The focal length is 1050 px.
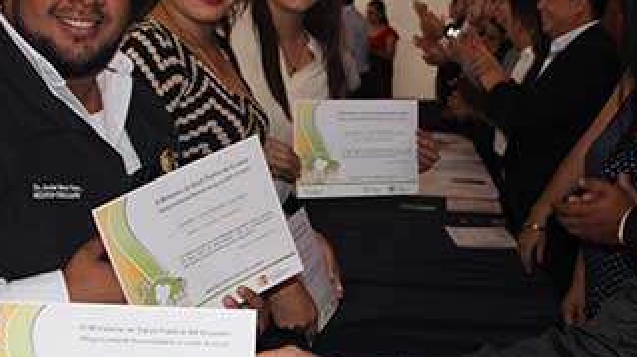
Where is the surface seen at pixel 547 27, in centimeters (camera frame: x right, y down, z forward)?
(94, -62, 430)

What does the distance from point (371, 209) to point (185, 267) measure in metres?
2.07

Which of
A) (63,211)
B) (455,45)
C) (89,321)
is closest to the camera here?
(89,321)

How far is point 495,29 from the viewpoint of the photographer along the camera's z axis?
7.10 m

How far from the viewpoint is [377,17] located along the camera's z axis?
34.1ft

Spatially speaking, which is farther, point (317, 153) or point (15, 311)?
point (317, 153)

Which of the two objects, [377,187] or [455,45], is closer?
[377,187]

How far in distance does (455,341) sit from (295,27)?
4.19 feet

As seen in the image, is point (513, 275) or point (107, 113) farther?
point (513, 275)

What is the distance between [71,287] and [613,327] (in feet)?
2.72

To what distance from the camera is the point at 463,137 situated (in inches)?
255

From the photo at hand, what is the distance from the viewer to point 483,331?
234cm

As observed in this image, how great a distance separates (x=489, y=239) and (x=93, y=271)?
73.1 inches

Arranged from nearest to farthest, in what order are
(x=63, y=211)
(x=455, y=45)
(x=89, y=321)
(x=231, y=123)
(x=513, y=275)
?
(x=89, y=321), (x=63, y=211), (x=231, y=123), (x=513, y=275), (x=455, y=45)

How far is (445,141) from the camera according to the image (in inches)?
236

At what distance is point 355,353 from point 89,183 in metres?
0.72

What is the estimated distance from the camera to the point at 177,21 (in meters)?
2.48

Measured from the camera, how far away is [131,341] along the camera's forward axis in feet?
4.40

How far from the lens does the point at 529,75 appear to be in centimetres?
497

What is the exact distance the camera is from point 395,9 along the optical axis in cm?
1050

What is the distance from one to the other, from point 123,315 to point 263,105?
5.59 feet

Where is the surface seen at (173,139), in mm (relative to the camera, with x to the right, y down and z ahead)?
(-297, -80, 2162)

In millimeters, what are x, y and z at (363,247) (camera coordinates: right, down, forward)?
(135, 207, 3149)
